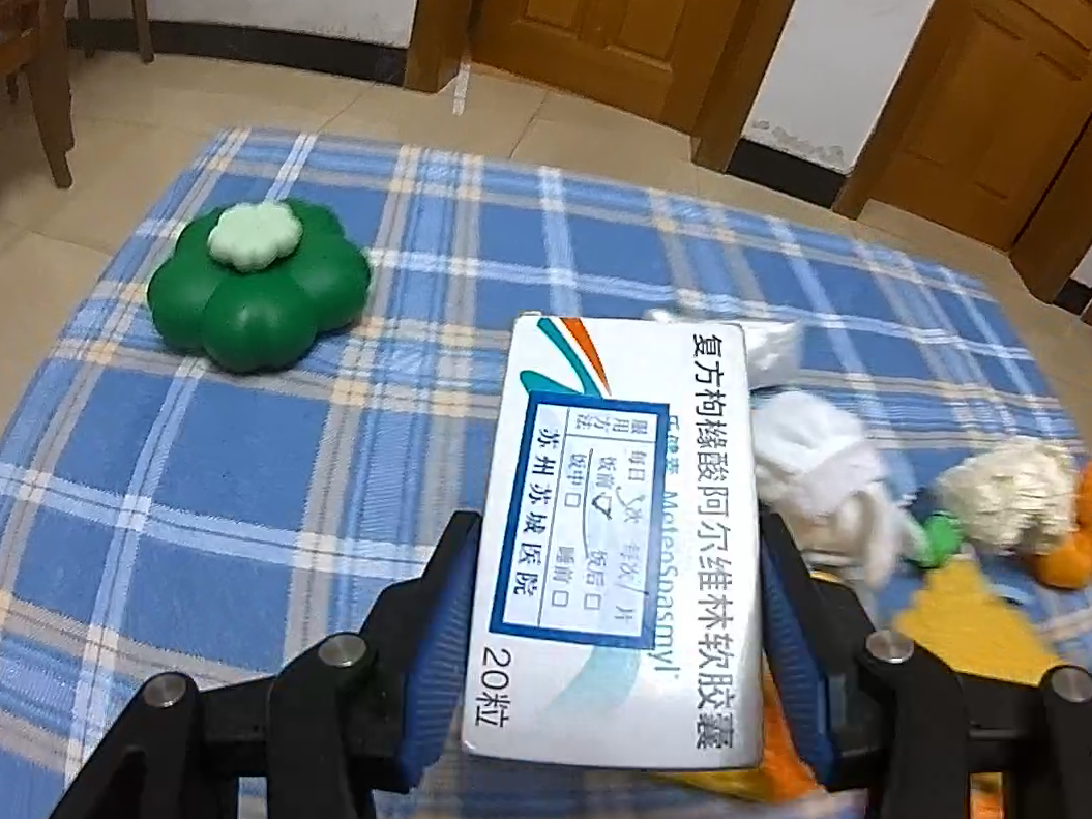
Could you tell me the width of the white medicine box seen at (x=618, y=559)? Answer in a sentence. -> The span of the white medicine box seen at (x=618, y=559) from edge to edge is 47 mm.
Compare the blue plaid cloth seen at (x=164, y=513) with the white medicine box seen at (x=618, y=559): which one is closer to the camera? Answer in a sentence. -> Of the blue plaid cloth seen at (x=164, y=513) and the white medicine box seen at (x=618, y=559), the lower depth value goes to the white medicine box.
